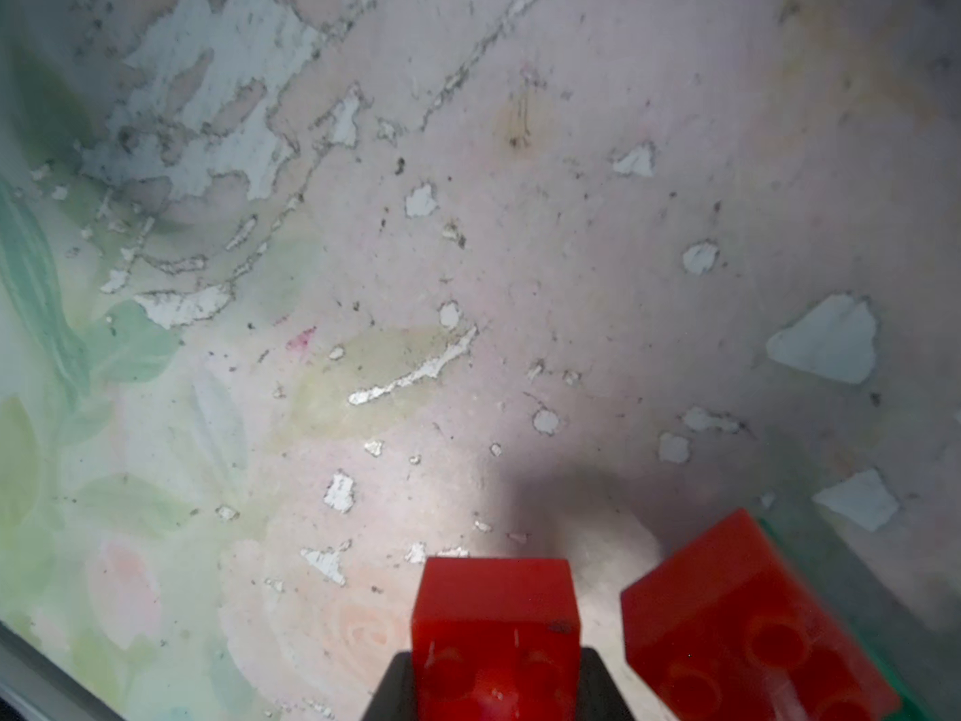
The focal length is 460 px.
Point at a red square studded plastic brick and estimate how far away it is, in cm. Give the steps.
Pixel: (494, 622)
Edges: (413, 664), (578, 667)
Apparent size = sqrt((578 - 413)**2 + (667 - 664)**2) = 165 px
Actual size ~ 3.0 cm
Distance = focal length * actual size / apparent size = 460 * 3.0 / 165 = 8.4 cm
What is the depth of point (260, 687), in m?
0.162
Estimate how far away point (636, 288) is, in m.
0.104
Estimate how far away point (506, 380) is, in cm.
11.6
